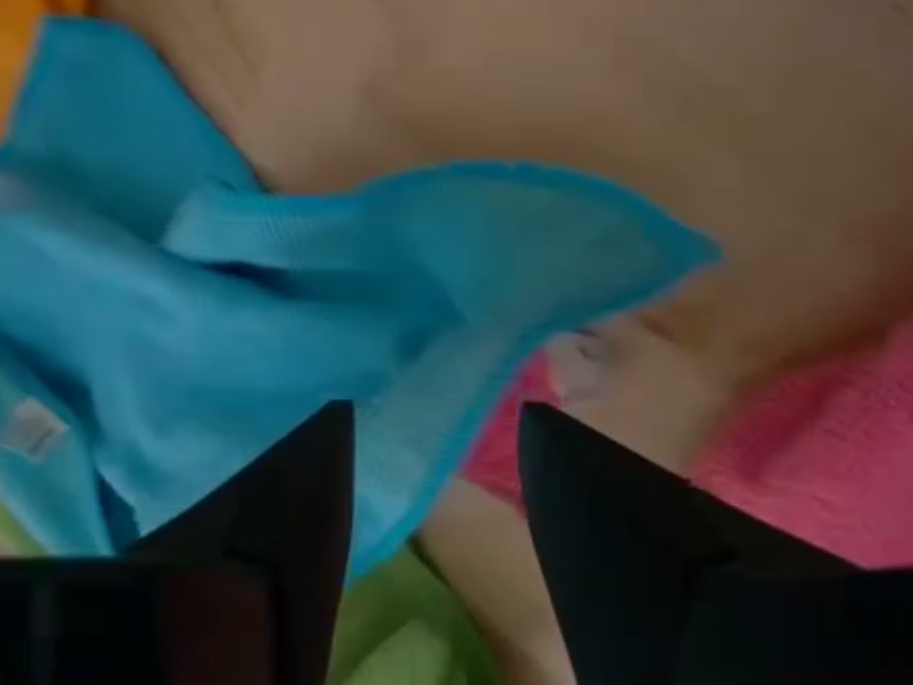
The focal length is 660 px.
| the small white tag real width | 2.2 cm |
